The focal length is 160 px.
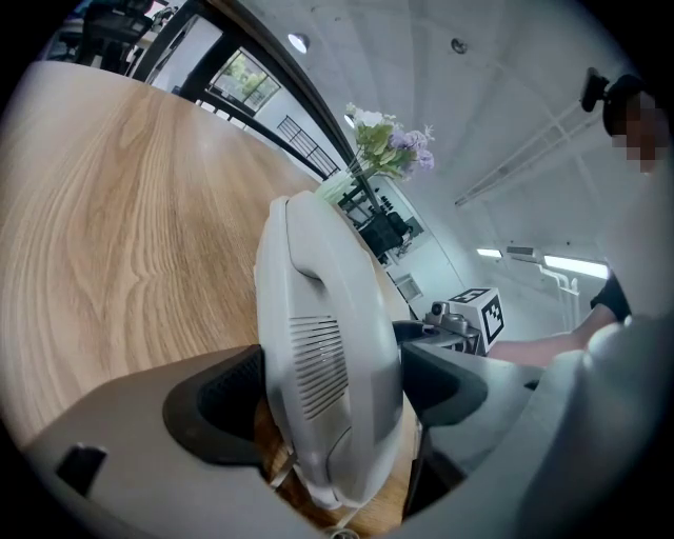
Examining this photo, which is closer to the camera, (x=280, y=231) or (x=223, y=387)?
(x=223, y=387)

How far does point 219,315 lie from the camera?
0.09 metres

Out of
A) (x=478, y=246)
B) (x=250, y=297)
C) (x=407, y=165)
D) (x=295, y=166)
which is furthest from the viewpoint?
(x=478, y=246)

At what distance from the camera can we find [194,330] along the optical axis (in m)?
0.07

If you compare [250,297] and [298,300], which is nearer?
[298,300]

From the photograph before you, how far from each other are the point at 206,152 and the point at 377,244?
210.1cm

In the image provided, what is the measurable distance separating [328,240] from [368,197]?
1854mm

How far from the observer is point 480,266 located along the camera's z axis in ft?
13.59

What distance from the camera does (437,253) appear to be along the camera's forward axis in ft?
15.18

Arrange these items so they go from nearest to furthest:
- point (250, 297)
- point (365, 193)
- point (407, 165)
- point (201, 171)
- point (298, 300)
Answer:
point (298, 300) < point (250, 297) < point (201, 171) < point (407, 165) < point (365, 193)

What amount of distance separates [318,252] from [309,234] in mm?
12

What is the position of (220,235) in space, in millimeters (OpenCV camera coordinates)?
(-109, -33, 130)

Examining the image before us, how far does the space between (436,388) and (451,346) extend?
0.470 ft

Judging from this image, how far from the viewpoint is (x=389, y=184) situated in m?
5.27

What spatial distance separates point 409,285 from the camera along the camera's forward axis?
16.484 feet

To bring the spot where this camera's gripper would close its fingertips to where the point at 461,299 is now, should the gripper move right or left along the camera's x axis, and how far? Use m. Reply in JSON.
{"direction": "right", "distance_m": 0.175}

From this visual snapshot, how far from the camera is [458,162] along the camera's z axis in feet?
9.38

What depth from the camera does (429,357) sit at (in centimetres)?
5.8

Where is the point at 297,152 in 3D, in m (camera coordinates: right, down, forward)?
(-0.187, -0.572, 0.658)

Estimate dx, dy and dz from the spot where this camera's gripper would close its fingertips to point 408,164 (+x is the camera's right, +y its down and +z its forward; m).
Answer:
(0.138, -0.268, 0.164)

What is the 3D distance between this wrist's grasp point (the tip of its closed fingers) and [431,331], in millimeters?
156

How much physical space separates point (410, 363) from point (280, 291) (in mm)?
74

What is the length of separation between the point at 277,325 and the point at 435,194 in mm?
5880

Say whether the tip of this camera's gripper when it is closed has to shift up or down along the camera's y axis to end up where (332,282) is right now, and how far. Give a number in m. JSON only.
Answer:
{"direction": "up", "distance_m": 0.048}

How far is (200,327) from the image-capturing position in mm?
79

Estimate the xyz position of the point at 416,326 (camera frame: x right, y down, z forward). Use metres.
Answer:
(0.117, 0.084, 0.210)
